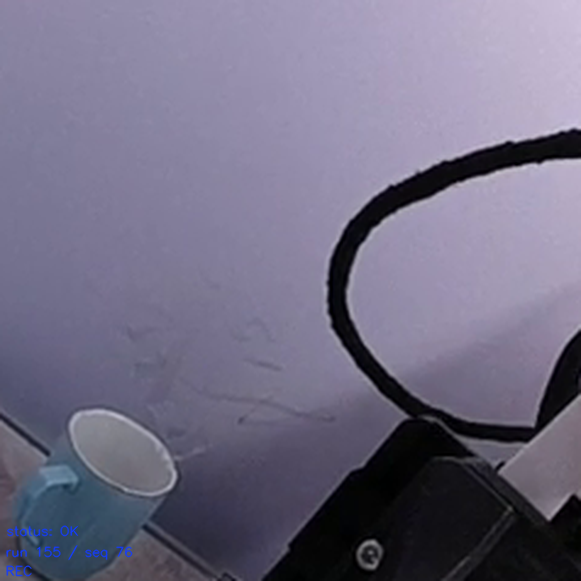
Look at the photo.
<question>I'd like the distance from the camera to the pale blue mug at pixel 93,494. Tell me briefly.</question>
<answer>Depth: 0.545m.</answer>
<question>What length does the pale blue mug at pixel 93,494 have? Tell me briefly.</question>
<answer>About 0.128m.</answer>
